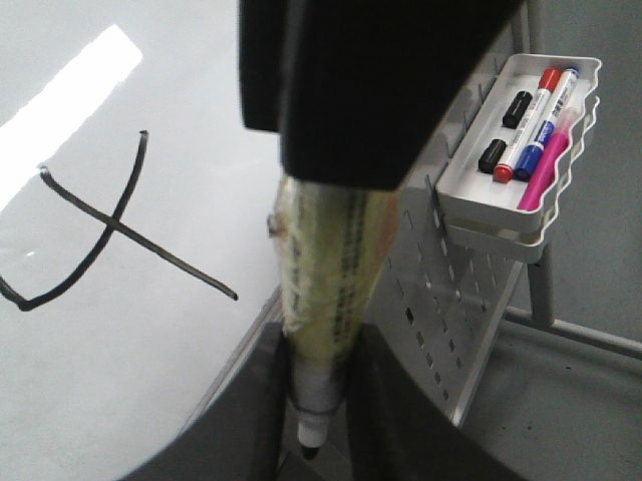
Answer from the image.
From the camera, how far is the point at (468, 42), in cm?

6.4 cm.

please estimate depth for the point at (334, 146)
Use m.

0.073 m.

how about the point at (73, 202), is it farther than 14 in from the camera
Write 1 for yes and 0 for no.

0

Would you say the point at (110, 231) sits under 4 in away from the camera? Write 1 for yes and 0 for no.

0

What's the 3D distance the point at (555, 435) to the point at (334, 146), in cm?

103.5 cm.

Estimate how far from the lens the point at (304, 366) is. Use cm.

10.8 cm.

